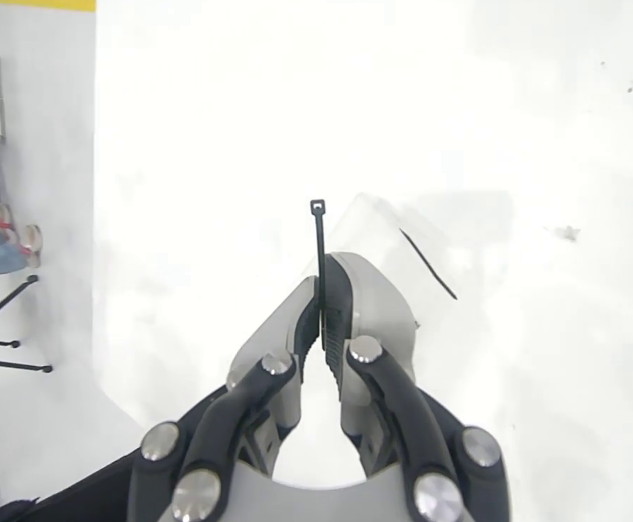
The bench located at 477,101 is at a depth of 207 mm.
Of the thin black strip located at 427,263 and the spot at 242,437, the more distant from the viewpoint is the thin black strip located at 427,263.
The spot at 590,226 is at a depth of 186 mm.
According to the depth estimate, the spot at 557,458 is 205 mm from the camera.
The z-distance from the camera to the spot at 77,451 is 2153 mm.
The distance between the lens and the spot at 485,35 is 201 mm.
